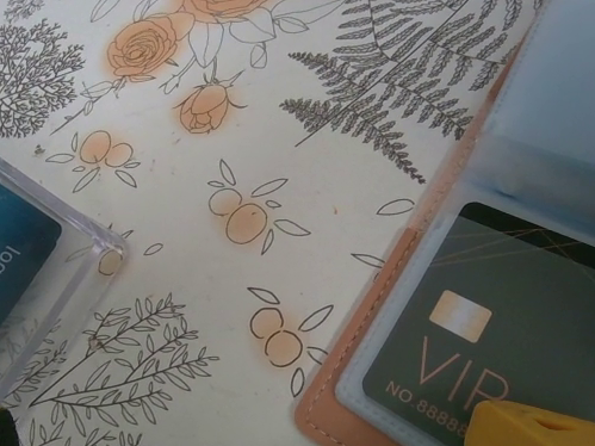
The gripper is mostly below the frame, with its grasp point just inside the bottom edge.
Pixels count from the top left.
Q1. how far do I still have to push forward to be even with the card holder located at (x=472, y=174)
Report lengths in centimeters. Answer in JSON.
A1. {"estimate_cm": 4.9}

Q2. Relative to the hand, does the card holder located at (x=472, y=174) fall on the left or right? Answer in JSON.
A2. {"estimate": "right"}

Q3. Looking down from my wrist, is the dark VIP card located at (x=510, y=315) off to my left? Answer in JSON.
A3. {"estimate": false}

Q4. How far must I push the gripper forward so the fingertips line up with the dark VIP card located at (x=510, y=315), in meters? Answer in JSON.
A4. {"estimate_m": 0.017}

